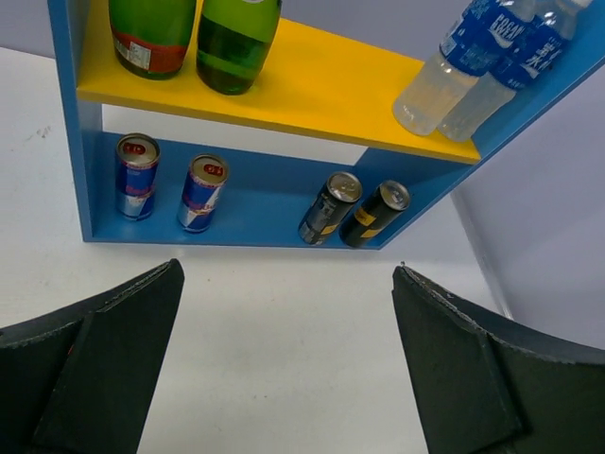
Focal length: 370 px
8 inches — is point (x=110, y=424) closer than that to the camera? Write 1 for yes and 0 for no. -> 1
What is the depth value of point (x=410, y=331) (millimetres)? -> 127
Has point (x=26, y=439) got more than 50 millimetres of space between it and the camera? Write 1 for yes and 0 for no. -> 1
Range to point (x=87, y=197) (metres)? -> 0.43
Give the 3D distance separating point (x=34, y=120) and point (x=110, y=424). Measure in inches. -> 25
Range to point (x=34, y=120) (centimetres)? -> 58
